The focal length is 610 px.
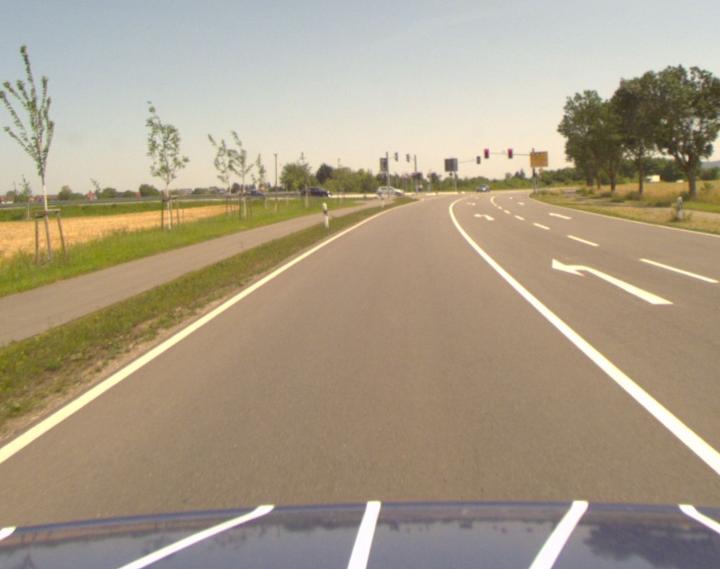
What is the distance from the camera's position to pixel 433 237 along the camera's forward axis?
19580 mm

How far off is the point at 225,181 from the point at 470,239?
32.0 m

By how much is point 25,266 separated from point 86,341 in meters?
11.8

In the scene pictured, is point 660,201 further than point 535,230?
Yes

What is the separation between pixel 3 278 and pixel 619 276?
47.8 ft

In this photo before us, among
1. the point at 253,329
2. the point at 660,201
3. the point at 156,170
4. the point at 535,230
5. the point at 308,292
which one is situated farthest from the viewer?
the point at 660,201

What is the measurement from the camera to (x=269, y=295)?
980 cm

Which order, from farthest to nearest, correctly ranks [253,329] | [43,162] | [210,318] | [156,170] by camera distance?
[156,170] → [43,162] → [210,318] → [253,329]

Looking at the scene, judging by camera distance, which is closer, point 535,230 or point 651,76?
point 535,230

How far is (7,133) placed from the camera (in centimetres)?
1780

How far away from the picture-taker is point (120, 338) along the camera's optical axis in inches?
283

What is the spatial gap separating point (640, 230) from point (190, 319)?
57.2 ft

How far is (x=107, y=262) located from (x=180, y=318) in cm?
1152

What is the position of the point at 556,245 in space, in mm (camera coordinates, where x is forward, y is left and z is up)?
(16261, -5261, 1069)

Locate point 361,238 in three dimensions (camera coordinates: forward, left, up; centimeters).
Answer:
(1972, -6, 154)

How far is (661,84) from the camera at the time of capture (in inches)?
1517

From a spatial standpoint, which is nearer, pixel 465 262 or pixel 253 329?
pixel 253 329

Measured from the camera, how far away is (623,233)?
1932 cm

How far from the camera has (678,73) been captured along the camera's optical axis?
129 feet

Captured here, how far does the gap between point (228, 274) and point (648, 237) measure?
12.7m

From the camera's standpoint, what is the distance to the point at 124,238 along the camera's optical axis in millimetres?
23571

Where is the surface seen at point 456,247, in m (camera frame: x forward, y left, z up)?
(16.21, -2.57, 1.01)

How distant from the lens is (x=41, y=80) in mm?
17507
